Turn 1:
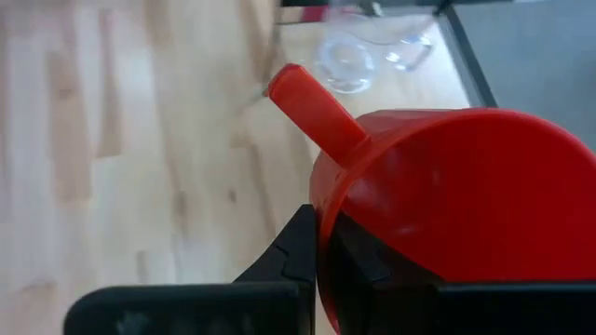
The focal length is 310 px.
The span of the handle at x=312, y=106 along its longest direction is 3 centimetres.
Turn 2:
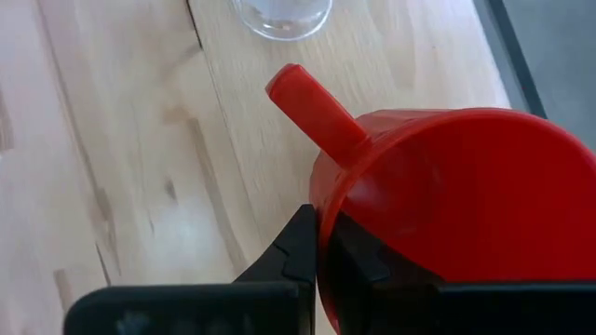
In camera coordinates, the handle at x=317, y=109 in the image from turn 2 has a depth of 9 centimetres.
